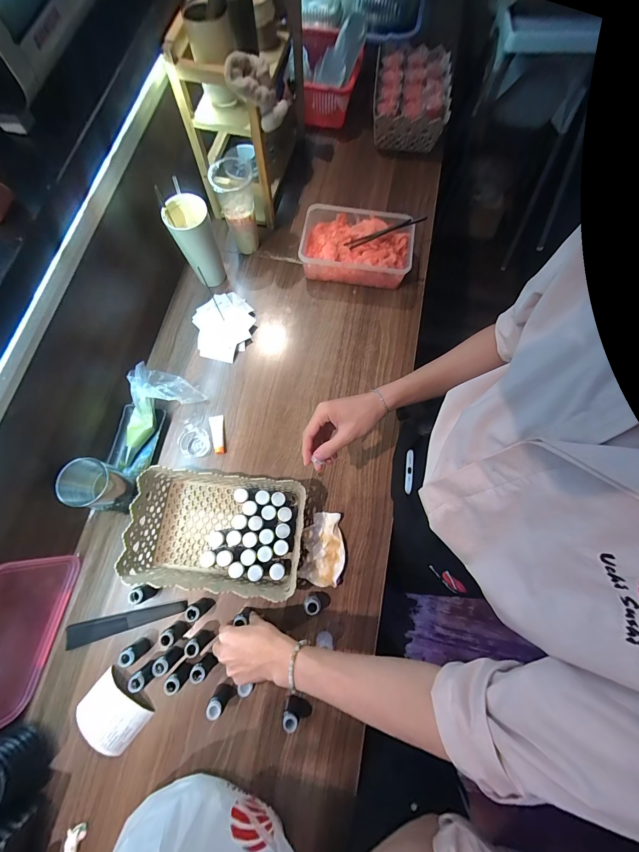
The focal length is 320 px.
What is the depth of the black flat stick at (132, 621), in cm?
57.6
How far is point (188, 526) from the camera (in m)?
0.543
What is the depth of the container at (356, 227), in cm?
75.1
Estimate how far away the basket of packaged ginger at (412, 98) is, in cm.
91.5
